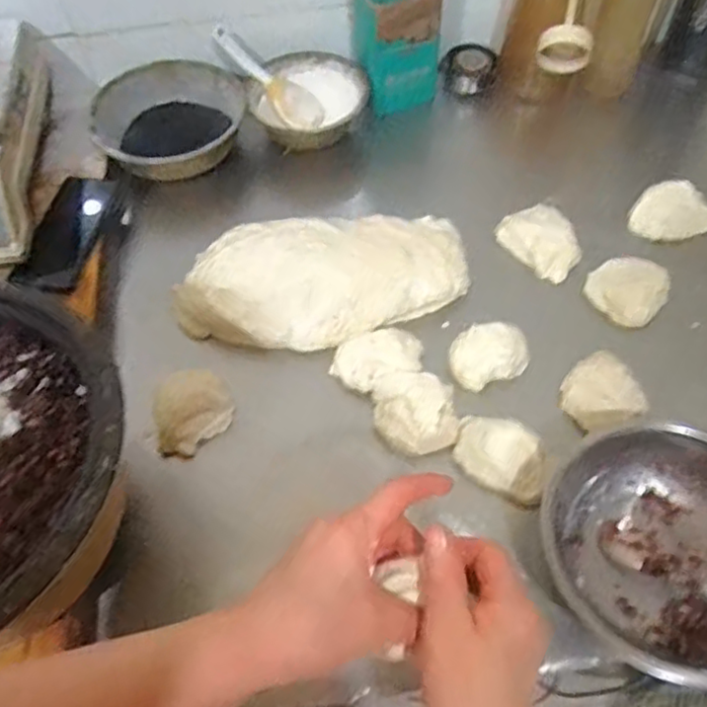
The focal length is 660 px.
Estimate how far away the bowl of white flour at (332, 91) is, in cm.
87.3
